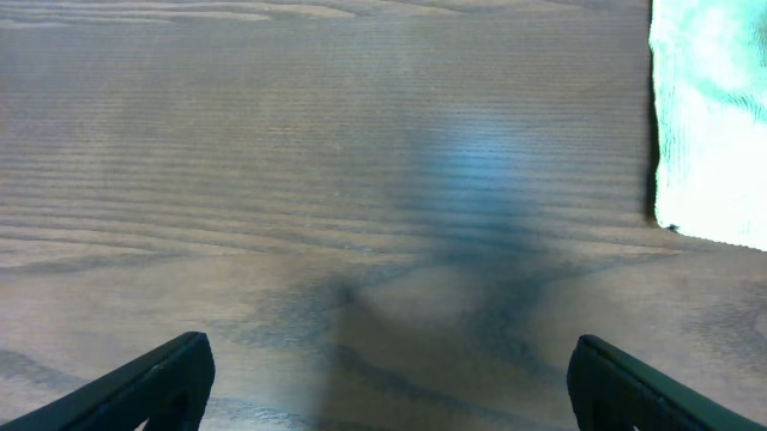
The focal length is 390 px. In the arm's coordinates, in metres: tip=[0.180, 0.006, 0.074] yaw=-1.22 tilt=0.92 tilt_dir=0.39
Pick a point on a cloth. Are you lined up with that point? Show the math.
Cloth: at (707, 31)
Spot straight below the gripper: (392, 378)
Gap right in the picture ≈ 0.206 m
Gap up in the picture ≈ 0.211 m
Picture right, in the arm's axes = (cos(yaw), sin(yaw)) = (cos(-1.22), sin(-1.22)) = (0.344, -0.939)
Picture up, in the arm's axes = (-sin(yaw), cos(yaw)) = (0.939, 0.344)
Move = gap right · picture right + gap up · picture up = 0.206 · (0.344, -0.939) + 0.211 · (0.939, 0.344) = (0.269, -0.121) m
New position = tip + move = (0.180, 0.006) + (0.269, -0.121) = (0.449, -0.115) m
Distance to move = √(0.269² + (-0.121)²) = 0.295 m
Lined up (within 0.02 m)? 0.295 ≥ 0.02, so no
